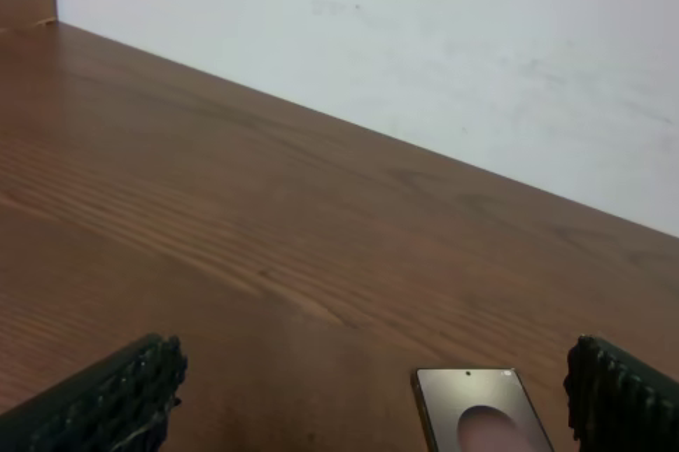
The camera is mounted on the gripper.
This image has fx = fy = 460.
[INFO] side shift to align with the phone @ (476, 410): Right 62 millimeters.
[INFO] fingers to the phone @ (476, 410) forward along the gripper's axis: 123 millimeters.
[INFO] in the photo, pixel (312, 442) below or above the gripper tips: Below.
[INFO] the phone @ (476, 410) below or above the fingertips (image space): Below.
